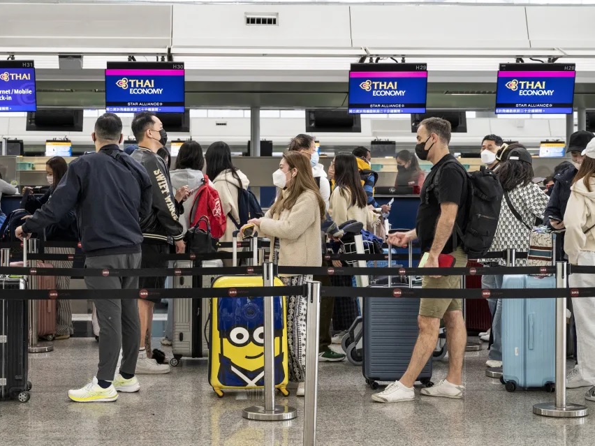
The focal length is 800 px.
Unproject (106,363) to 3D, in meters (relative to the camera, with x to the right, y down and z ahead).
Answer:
(-1.11, 0.81, 4.60)

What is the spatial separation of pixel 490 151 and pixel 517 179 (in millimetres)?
710

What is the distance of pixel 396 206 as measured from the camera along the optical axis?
9633mm

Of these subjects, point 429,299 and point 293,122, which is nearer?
point 429,299

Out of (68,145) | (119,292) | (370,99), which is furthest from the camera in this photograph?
(68,145)

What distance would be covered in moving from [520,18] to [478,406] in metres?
9.32

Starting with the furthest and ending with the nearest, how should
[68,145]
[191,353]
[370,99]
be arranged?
1. [68,145]
2. [370,99]
3. [191,353]

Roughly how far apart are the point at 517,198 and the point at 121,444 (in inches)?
144

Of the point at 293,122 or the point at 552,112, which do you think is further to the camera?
the point at 293,122

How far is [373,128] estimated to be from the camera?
20.9m

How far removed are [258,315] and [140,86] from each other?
7227mm

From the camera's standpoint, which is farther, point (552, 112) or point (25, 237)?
point (552, 112)

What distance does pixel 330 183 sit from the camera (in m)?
8.53

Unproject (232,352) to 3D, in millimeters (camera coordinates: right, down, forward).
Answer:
(-382, 760, 4648)

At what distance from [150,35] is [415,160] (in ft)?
15.7

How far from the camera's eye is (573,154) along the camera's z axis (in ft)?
18.9

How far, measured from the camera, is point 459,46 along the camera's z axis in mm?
12235

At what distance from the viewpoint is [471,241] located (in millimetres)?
4740

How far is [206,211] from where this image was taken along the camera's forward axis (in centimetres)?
588

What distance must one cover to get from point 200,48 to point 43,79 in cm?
304

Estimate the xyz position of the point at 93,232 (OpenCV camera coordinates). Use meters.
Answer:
(-1.18, 0.05, 4.60)

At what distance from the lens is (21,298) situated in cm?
407

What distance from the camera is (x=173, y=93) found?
11.1 m
